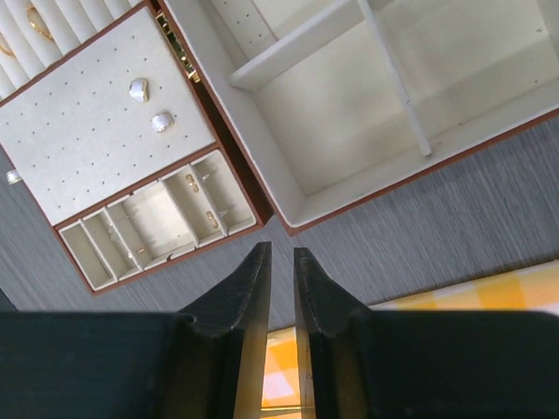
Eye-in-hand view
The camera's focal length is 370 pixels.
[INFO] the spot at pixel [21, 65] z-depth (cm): 24.5
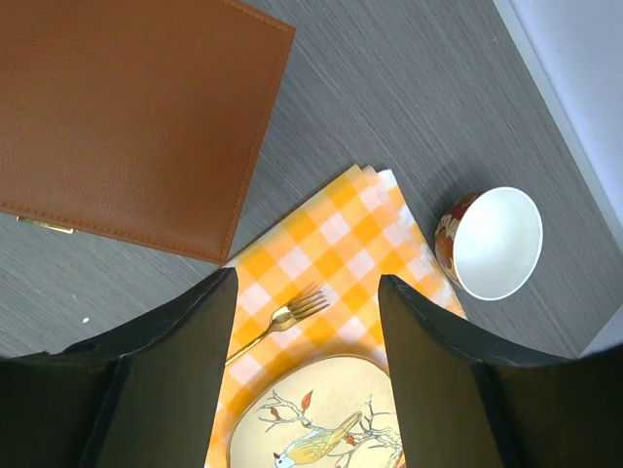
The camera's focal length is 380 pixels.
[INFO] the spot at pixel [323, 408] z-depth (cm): 40.2
